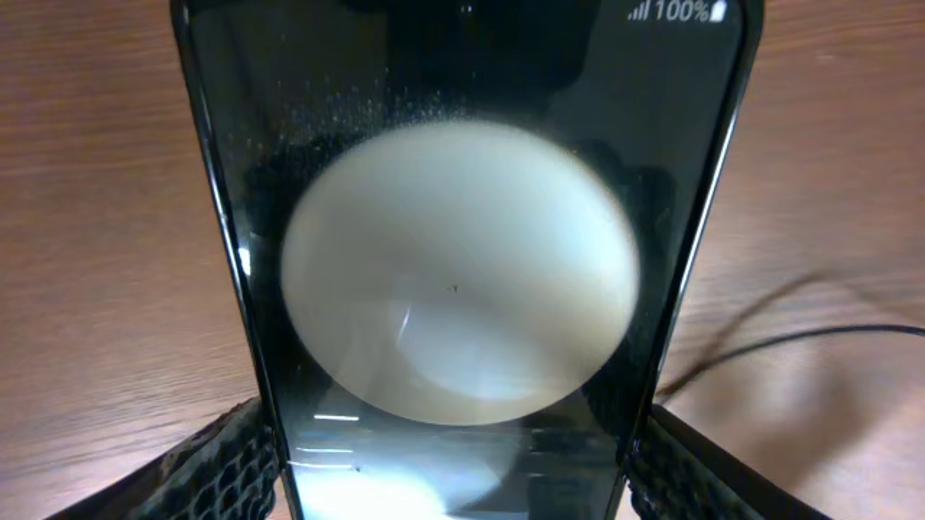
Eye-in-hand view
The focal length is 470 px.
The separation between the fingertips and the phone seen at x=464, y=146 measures 0.06 m.
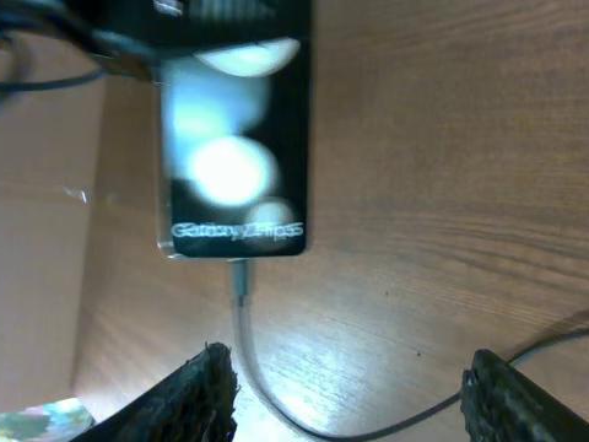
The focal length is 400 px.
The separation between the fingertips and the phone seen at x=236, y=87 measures 0.15 m.
